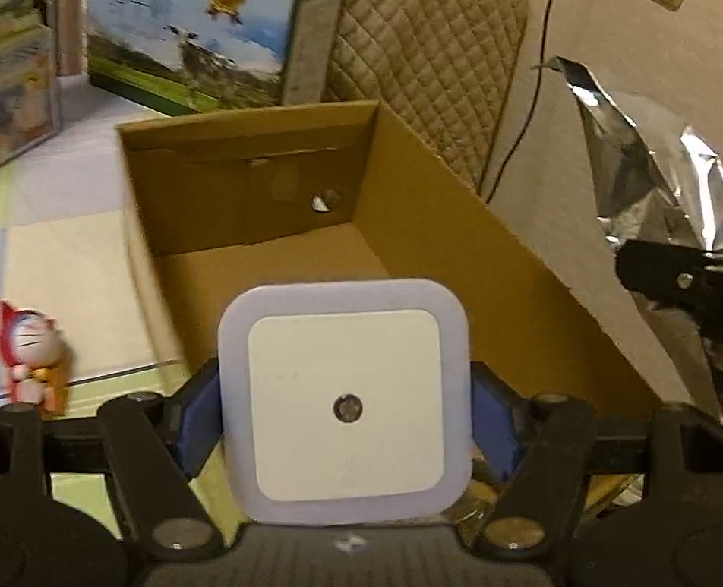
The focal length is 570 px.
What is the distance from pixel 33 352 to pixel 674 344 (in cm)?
35.0

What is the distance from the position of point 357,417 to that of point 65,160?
1.648ft

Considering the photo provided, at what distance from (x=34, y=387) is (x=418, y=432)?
283 mm

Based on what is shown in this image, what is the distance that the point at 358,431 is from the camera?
0.14 m

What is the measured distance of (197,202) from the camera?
1.381 feet

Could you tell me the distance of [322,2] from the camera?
51.5 cm

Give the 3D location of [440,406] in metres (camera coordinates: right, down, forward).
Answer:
(0.020, 0.028, 0.138)

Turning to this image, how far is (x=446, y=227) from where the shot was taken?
1.324 ft

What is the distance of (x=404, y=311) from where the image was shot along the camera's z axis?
141mm

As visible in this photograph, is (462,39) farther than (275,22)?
Yes

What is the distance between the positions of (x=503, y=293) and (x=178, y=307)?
0.24 metres

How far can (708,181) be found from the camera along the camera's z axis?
0.17m

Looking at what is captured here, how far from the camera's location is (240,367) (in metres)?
0.14

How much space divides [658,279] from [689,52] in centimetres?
62.6

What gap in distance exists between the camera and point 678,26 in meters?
0.61

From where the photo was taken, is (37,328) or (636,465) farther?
(37,328)

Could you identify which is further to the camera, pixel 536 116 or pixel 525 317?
pixel 536 116

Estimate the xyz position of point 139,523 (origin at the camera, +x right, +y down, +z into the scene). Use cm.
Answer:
(-2.8, 3.0, 6.4)

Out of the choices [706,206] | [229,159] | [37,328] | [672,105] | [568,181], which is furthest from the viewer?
[568,181]

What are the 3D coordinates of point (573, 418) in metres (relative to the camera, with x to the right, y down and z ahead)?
(0.037, 0.022, 0.093)

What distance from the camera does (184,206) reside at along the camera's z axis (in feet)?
1.37

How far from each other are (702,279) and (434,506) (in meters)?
0.11

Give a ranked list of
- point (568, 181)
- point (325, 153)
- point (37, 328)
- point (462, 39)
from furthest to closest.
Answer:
point (568, 181) → point (462, 39) → point (325, 153) → point (37, 328)
